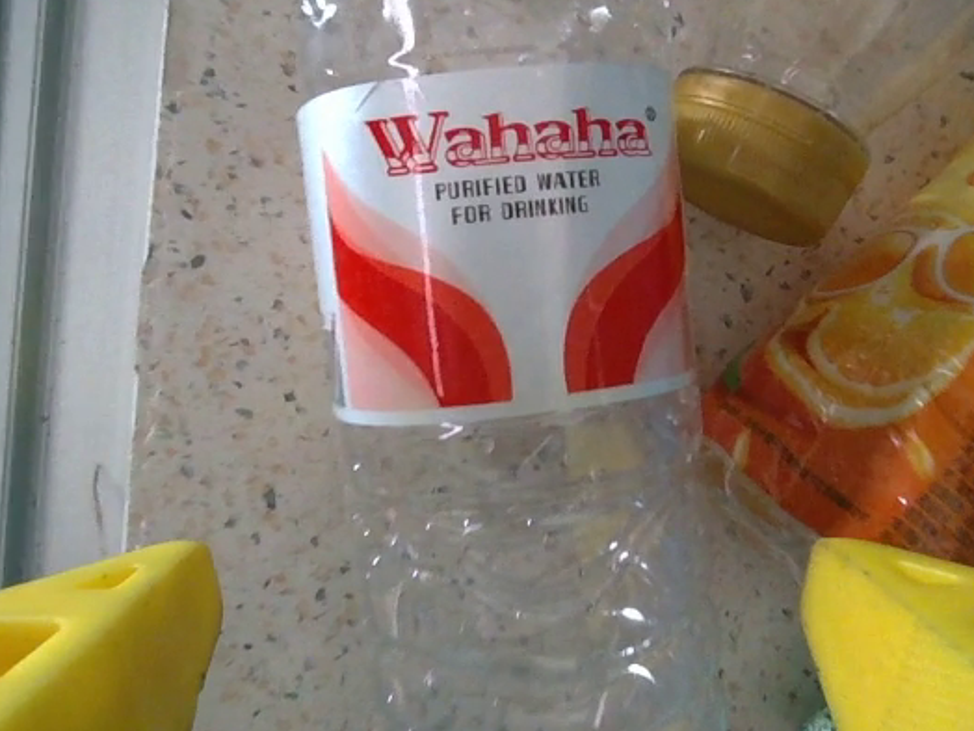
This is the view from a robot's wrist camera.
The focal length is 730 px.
Trimming the picture from its right side, which would disappear sooner: the Wahaha bottle located at x=489, y=164 or the orange NFC bottle located at x=911, y=412?
Answer:
the orange NFC bottle
Project the centers of the orange NFC bottle located at x=911, y=412 and the Wahaha bottle located at x=489, y=164 onto the image's horizontal axis. Which end of the resulting interval, left or right, comes from the orange NFC bottle located at x=911, y=412?
Answer:
right
